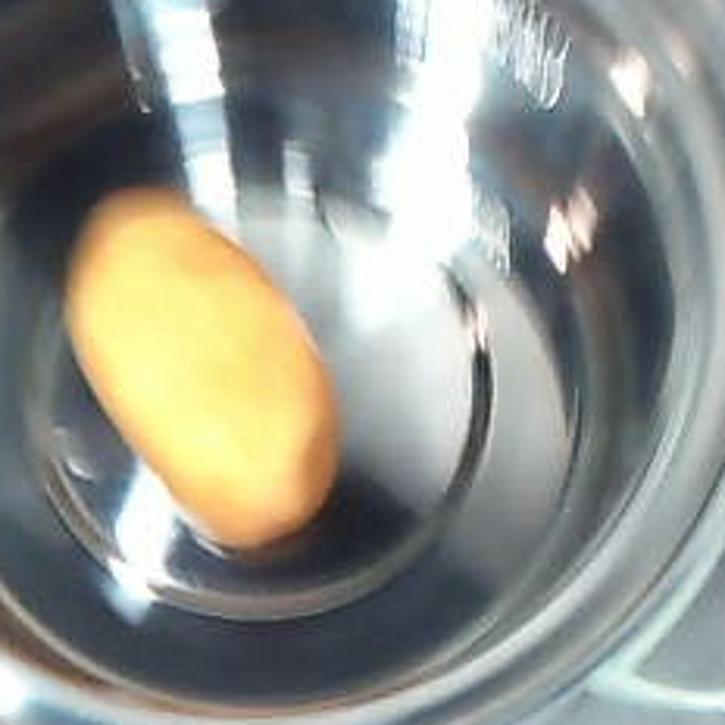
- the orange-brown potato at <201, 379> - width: 5.3 cm
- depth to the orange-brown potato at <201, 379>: 33.9 cm
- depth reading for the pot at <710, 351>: 31.8 cm
